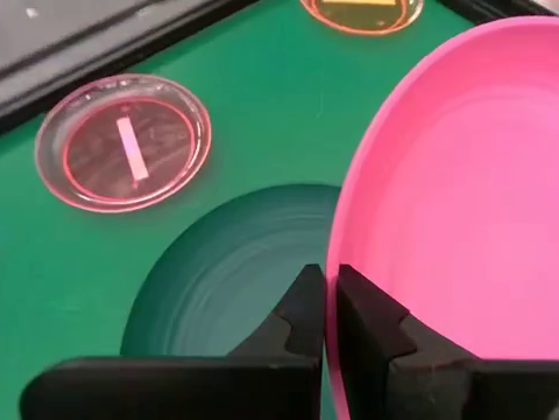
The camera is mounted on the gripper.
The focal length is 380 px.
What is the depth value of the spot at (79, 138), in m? 0.376
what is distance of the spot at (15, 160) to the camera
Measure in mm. 364
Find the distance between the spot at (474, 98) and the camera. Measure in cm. 13.5
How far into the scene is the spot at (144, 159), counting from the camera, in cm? 36.6
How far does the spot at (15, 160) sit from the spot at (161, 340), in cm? 23.8
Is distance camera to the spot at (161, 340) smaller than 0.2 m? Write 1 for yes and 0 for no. 0
